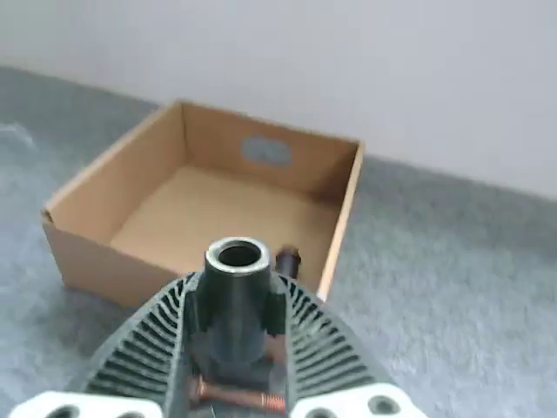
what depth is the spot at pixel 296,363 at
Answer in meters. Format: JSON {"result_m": 0.087}
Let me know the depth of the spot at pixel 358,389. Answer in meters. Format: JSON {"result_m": 0.077}
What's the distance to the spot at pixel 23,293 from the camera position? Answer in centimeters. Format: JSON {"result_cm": 29.6}
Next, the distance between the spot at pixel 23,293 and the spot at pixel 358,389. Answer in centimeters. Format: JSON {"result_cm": 30.1}
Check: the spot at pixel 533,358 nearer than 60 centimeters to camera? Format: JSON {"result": true}
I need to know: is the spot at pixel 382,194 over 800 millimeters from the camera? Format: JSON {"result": false}
